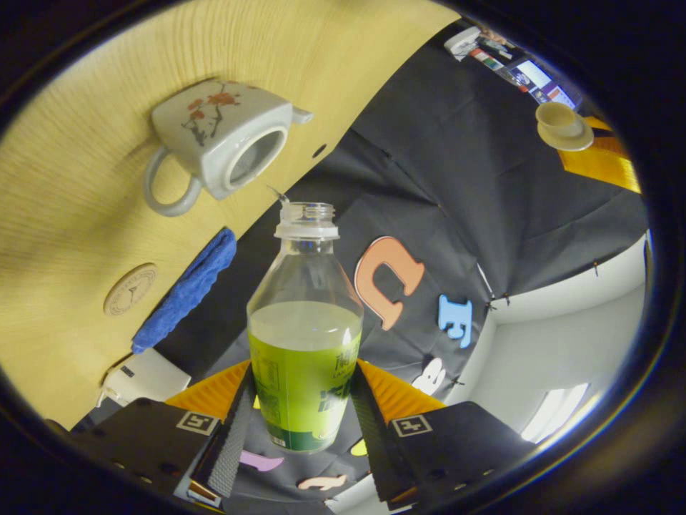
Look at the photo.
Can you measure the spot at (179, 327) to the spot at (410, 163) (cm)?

The straight-line distance between the spot at (179, 327) and the spot at (410, 163) is 108.9 cm.

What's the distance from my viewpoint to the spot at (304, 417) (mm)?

The spot at (304, 417) appears at a camera distance of 97 mm.

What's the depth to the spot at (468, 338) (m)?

The spot at (468, 338) sits 1.158 m from the camera.

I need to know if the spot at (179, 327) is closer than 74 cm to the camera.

yes

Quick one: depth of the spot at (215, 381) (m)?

In this image, the depth of the spot at (215, 381) is roughly 0.091 m.

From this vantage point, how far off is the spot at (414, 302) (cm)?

Seen from the camera, the spot at (414, 302) lies at a depth of 92.9 cm.

